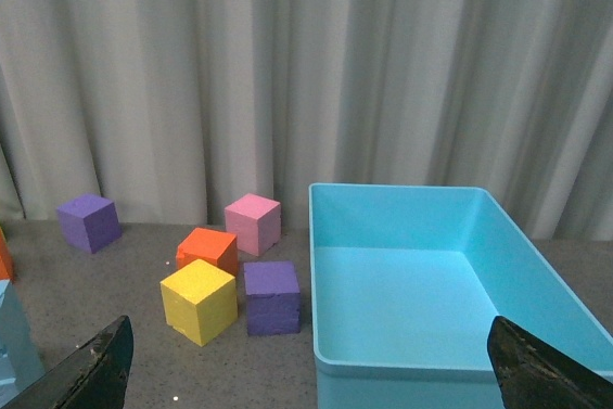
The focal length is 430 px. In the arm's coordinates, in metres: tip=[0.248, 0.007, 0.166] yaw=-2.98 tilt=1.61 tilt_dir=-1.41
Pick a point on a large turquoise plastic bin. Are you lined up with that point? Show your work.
Large turquoise plastic bin: at (429, 328)
Where the gripper would land if lowered vertically: below the picture
Error right in the picture ≈ 0.169 m
Error up in the picture ≈ 0.307 m
Picture right, in the arm's axes = (cos(yaw), sin(yaw)) = (cos(-2.98), sin(-2.98)) = (-0.987, -0.161)
Picture up, in the arm's axes = (-sin(yaw), cos(yaw)) = (0.161, -0.987)
Move = error right × picture right + error up × picture up = 0.169 × (-0.987, -0.161) + 0.307 × (0.161, -0.987) = (-0.117, -0.330) m
Goal = tip + move = (0.248, 0.007) + (-0.117, -0.330) = (0.131, -0.323) m
Distance to move = √((-0.117)² + (-0.330)²) = 0.350 m
Lined up (within 0.02 m)? 0.350 ≥ 0.02, so no
